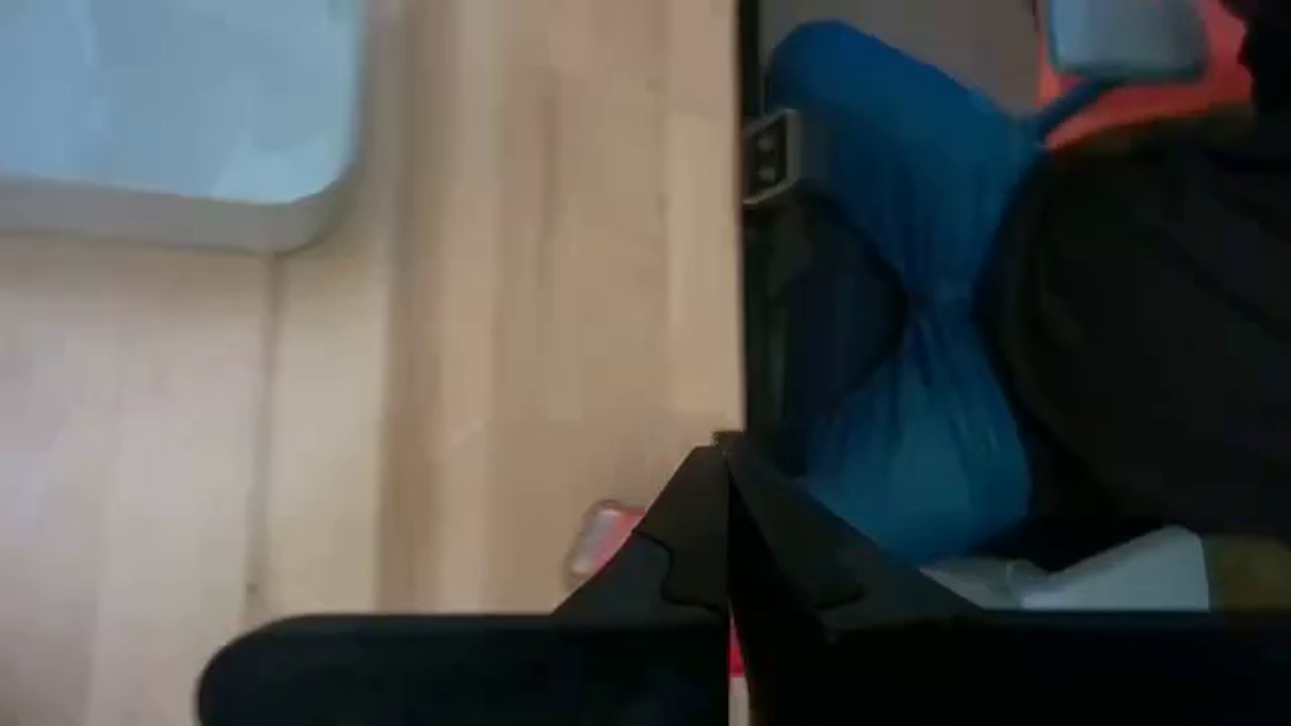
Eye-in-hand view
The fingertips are 21.0 cm off the floor.
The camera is 30.7 cm above the floor.
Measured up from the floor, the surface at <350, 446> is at 0.0 cm.
